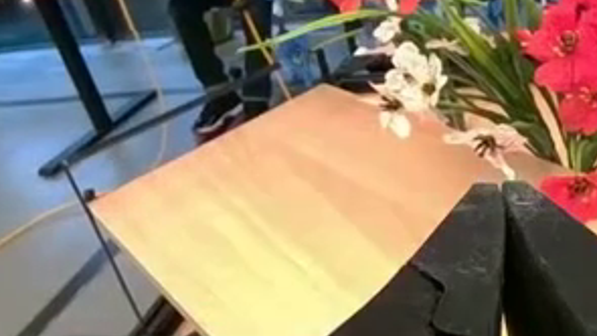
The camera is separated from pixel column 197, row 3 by 2.87m.
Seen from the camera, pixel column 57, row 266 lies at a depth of 2.28m.
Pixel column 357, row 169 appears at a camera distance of 0.41m.
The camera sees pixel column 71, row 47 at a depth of 3.03m.
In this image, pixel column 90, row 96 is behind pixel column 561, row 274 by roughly 3.08m.
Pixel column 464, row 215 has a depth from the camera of 0.09m.
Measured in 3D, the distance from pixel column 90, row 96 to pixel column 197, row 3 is 0.68m.
